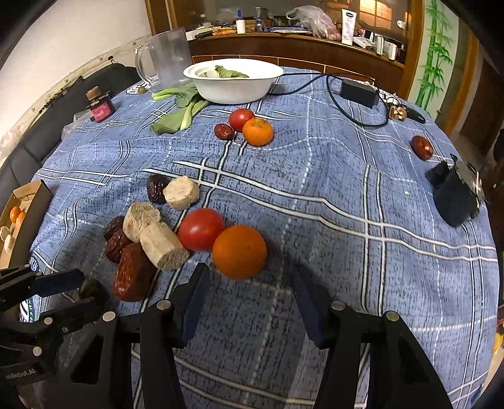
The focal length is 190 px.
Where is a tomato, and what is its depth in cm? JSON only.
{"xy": [201, 229], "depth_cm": 12.2}
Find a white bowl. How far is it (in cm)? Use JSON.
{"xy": [234, 91], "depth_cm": 22.2}
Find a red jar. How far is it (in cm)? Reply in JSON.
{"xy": [100, 106], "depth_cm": 29.4}
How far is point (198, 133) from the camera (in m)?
0.223
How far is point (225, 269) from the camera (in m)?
0.111
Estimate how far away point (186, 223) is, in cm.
12.5
